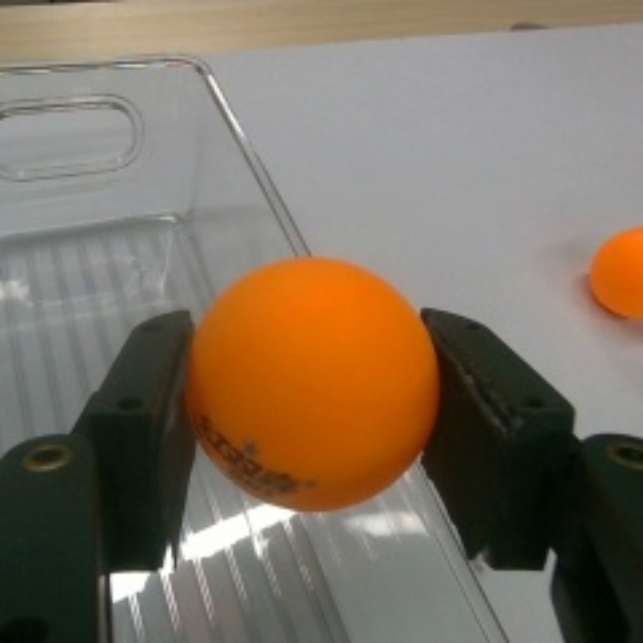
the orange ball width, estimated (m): 0.033
